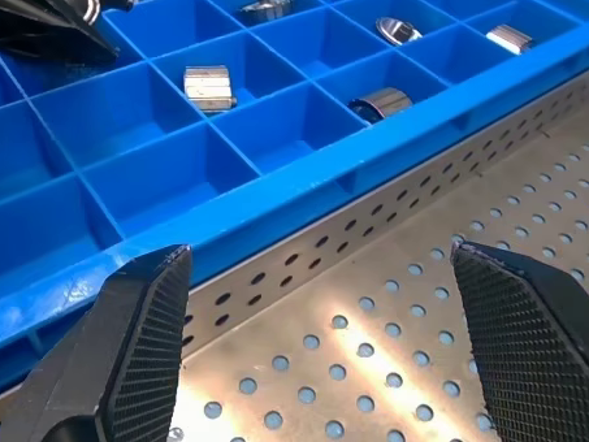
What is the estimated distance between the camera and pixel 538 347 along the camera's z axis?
0.08 metres

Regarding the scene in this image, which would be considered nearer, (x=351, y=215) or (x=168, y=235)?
(x=168, y=235)

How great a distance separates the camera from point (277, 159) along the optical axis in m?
0.26

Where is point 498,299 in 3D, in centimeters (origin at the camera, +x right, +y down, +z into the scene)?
(3.4, 1.3, 8.9)

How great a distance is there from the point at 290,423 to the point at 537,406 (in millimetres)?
120

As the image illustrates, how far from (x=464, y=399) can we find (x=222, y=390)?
0.09m

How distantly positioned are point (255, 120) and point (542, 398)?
184mm

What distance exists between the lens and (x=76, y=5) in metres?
0.18

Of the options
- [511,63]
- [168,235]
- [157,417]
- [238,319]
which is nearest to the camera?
[157,417]

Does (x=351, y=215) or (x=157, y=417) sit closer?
(x=157, y=417)

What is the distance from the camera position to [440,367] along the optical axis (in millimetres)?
205

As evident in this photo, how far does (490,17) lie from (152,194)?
9.15 inches

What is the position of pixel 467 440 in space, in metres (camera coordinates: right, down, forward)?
(0.061, 0.078, 0.188)

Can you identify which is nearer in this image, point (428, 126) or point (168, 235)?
point (168, 235)

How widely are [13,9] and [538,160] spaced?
264mm

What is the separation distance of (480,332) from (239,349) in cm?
11.9

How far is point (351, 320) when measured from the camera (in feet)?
0.70

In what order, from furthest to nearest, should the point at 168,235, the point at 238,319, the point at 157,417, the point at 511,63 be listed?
1. the point at 511,63
2. the point at 238,319
3. the point at 168,235
4. the point at 157,417

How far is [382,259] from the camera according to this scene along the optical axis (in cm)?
23.4

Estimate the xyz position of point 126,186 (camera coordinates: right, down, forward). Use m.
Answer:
(-0.070, -0.014, 0.209)

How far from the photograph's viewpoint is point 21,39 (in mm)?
151

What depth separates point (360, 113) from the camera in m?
0.25

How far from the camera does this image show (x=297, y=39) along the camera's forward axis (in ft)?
0.96
